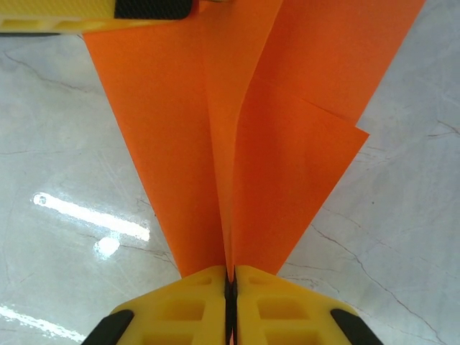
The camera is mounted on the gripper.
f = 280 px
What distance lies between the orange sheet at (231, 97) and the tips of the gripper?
2.3 inches.
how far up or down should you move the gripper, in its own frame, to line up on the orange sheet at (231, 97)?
Up 2.2 inches.
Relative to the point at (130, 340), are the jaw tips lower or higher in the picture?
Higher.
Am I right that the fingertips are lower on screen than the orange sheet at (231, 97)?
Yes.
